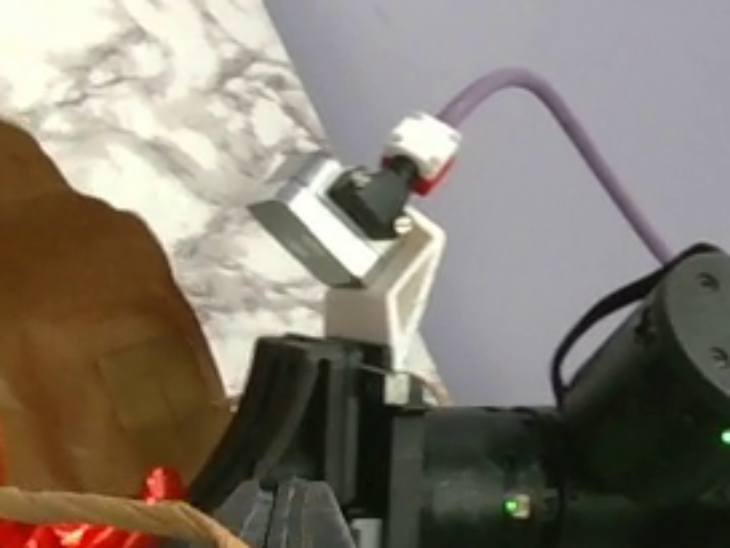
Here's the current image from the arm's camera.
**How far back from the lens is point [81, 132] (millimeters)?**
682 millimeters.

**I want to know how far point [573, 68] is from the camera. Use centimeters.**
84.9 centimeters.

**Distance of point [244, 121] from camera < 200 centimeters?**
Yes.

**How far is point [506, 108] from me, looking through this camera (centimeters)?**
88.0 centimeters.

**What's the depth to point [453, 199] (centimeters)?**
91.6 centimeters.

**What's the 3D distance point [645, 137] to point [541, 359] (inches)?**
8.0 inches.

